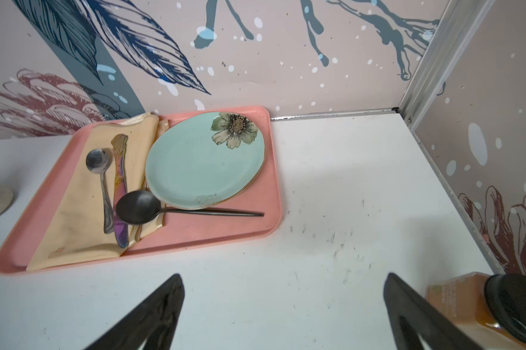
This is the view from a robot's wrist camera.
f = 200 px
For the fingers to line up with the capped spice jar seen at column 495, row 308, the hand should shift 160 millimetres to the right.
Along the tool axis, the capped spice jar seen at column 495, row 308 sits beyond the tool tip by 31 millimetres.
For the jaws to point directly at the capped spice jar seen at column 495, row 308, the camera frame direction is down.
